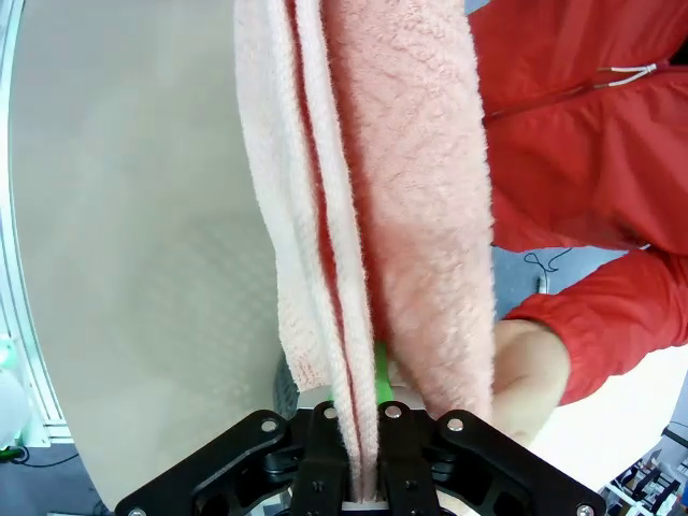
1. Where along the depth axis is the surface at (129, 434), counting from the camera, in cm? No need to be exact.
It's about 50 centimeters away.
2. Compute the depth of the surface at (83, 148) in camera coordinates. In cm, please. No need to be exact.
Around 41 centimeters.
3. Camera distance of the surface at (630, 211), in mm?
Around 316 millimeters.
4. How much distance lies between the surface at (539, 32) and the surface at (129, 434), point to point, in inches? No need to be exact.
Somewhere around 31 inches.
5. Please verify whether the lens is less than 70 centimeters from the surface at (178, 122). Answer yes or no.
yes
